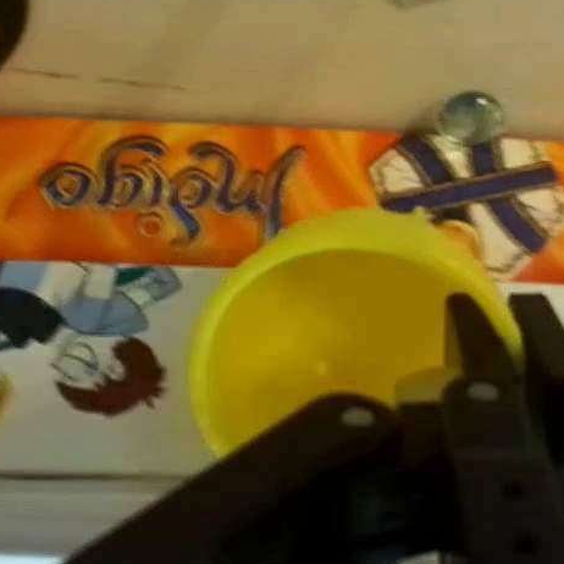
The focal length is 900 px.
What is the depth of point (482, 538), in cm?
9.0
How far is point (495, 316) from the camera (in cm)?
15.4
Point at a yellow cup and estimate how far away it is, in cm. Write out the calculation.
Location: (337, 337)
Endpoints: (187, 360), (491, 278)
Span in pixels = √((491 − 187)² + (360 − 278)²) = 315 px
Real span ≈ 5.9 cm
Depth = focal length × real span ÷ span in pixels = 900 × 5.9 ÷ 315 = 16.9 cm
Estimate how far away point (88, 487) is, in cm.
18.6
